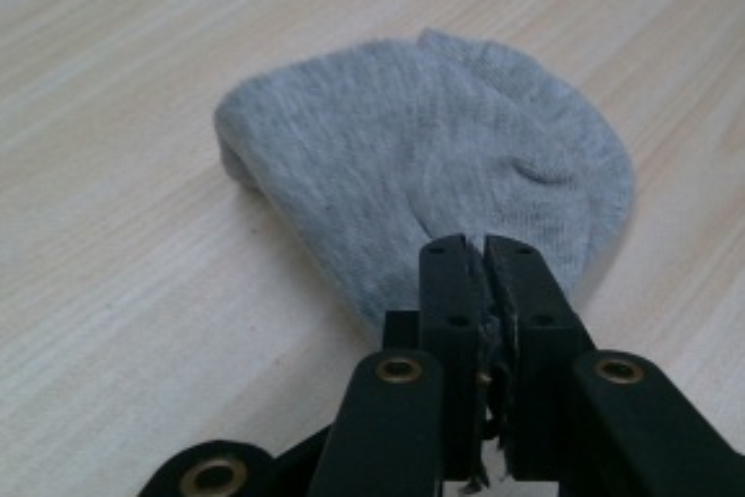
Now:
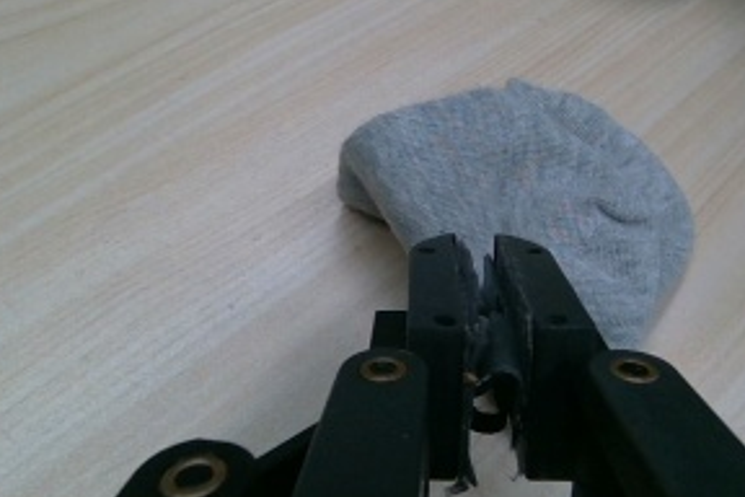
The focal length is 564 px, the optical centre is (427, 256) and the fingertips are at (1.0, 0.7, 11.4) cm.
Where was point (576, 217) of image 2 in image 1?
[490, 181]
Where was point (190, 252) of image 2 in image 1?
[63, 249]
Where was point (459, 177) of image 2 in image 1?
[350, 144]
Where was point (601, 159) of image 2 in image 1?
[522, 112]
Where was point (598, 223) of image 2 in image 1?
[515, 186]
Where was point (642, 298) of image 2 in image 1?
[567, 268]
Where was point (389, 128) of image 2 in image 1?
[261, 93]
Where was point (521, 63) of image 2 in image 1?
[445, 13]
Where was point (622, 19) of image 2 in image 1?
out of view
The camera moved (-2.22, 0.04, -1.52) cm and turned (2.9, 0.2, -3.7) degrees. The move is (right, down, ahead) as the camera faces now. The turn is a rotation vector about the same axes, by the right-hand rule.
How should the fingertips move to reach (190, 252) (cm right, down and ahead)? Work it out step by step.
In image 1: (63, 249)
Lens distortion: small
With the camera's turn undone = (63, 249) rotated by (-2.9, -0.2, 3.7) degrees = (61, 254)
Parallax in x = 61 - 190 = -129 px
Pixels from centre = 61 - 427 = -366 px
Depth = (focal length · move right - pixels from centre · move ahead) / parallax = (564 · (-2.22) - (-366) · (-1.52)) / (-129) = (-1252.08 - 556.32) / (-129) = -1808.4 / (-129) = 14.0 cm
Right of the camera = (x - centre x) · depth / focal length = (190 - 427) · 14.0 / 564 = -5.9 cm
Down from the camera = (y - centre y) · depth / focal length = (252 - 256) · 14.0 / 564 = -0.1 cm
Offset = (right, down, depth) - fingertips = (-5.9, -0.1, 14.0) - (1.0, 0.7, 11.4) = (-6.9, -0.8, 2.6) cm
Would closing now pinch that exact spot? no
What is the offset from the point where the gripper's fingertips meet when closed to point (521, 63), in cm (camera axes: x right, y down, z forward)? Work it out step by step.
In image 1: (445, 13)
Lens distortion: small
With the camera's turn undone = (445, 13) rotated by (-2.9, -0.2, 3.7) degrees = (457, 48)
Parallax in x = 457 - 521 = -64 px
Pixels from centre = 457 - 427 = 30 px
Depth = (focal length · move right - pixels from centre · move ahead) / parallax = (564 · (-2.22) - 30 · (-1.52)) / (-64) = (-1252.08 - (-45.6)) / (-64) = -1206.48 / (-64) = 18.9 cm
Right of the camera = (x - centre x) · depth / focal length = (521 - 427) · 18.9 / 564 = 3.1 cm
Down from the camera = (y - centre y) · depth / focal length = (63 - 256) · 18.9 / 564 = -6.5 cm
Offset = (right, down, depth) - fingertips = (3.1, -6.5, 18.9) - (1.0, 0.7, 11.4) = (2.1, -7.2, 7.5) cm
Would closing now pinch that exact spot? no
